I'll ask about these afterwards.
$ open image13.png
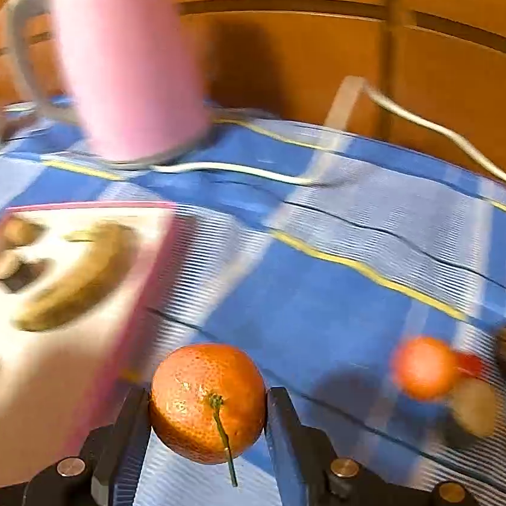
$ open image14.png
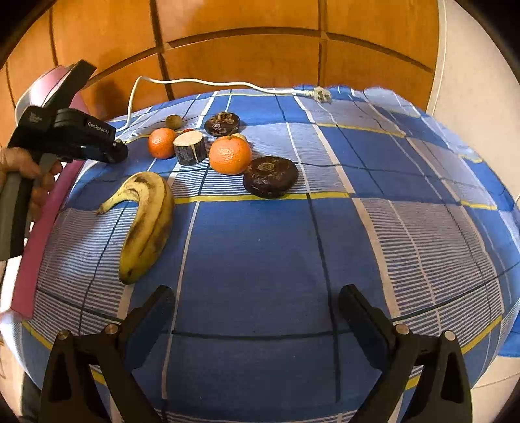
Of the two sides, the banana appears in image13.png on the left.
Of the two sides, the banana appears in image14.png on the left.
